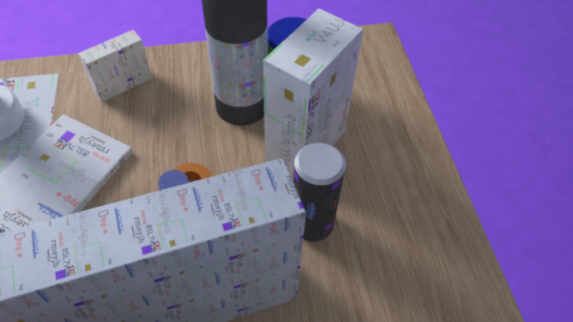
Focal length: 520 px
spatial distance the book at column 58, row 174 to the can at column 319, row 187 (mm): 351
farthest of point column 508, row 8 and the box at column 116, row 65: point column 508, row 8
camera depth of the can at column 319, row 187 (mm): 523
